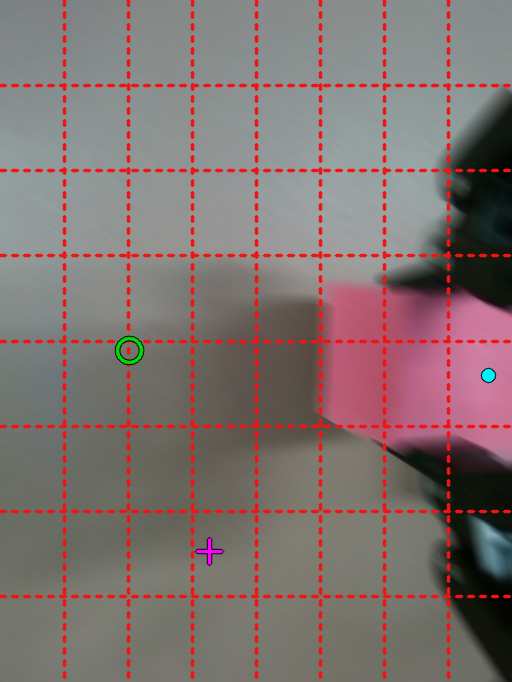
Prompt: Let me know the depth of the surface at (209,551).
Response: about 0.210 m

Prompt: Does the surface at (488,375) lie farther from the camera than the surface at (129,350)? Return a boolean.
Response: false

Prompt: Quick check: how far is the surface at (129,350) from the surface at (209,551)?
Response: about 0.111 m

